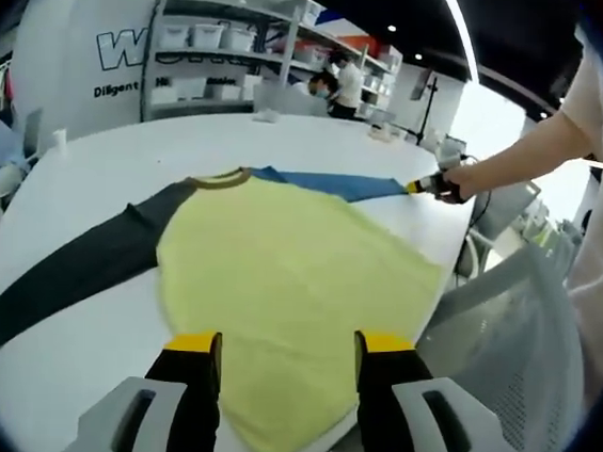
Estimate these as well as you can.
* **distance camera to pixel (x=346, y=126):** 143.5 centimetres
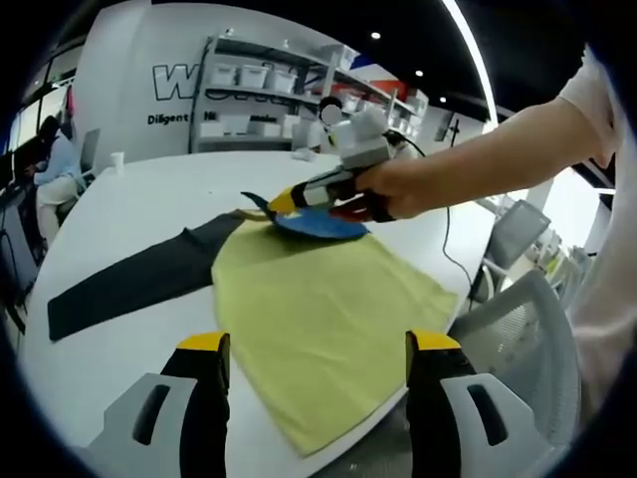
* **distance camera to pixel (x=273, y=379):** 17.4 centimetres
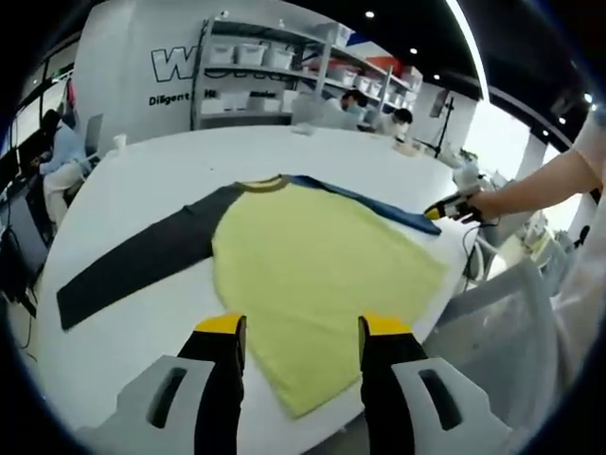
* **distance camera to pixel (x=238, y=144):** 70.0 centimetres
